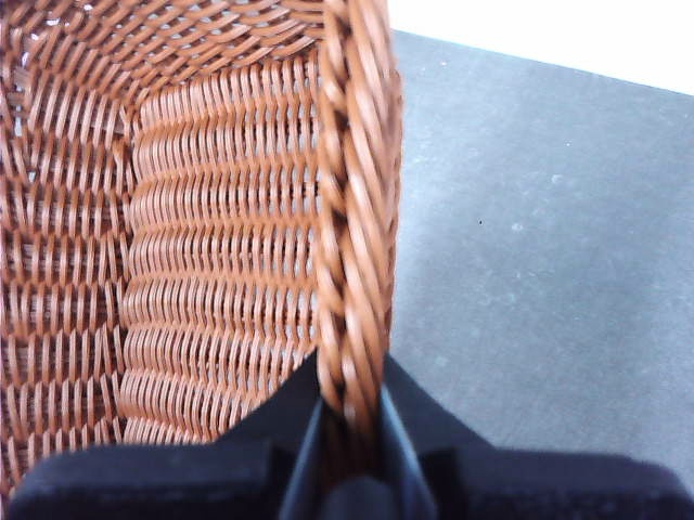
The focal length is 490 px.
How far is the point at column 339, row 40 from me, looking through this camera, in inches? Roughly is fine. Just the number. 4
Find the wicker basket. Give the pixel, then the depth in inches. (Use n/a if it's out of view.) column 196, row 249, 9 inches
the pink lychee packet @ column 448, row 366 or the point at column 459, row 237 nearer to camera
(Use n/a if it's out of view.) n/a
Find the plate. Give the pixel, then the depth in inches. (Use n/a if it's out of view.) n/a
